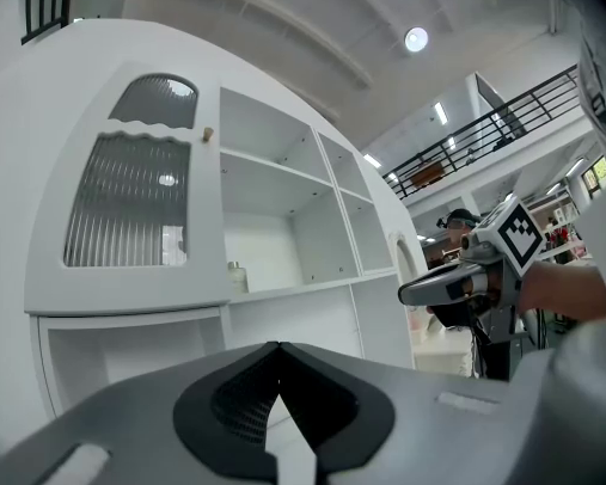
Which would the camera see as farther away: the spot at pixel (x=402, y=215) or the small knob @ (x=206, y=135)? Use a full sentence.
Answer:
Between the spot at pixel (x=402, y=215) and the small knob @ (x=206, y=135), the object deeper in the scene is the spot at pixel (x=402, y=215).
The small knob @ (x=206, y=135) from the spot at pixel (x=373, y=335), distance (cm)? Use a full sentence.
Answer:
From the small knob @ (x=206, y=135) to the spot at pixel (x=373, y=335) it is 93.6 centimeters.
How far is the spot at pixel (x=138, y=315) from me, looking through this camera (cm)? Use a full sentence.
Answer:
The distance from the camera to the spot at pixel (x=138, y=315) is 16.3 centimeters.
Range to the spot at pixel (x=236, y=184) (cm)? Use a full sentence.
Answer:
The spot at pixel (x=236, y=184) is at a depth of 46.0 centimeters.
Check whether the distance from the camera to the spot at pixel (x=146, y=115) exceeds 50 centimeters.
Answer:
no
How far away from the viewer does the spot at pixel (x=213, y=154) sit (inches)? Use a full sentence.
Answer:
The camera is separated from the spot at pixel (x=213, y=154) by 12.2 inches.
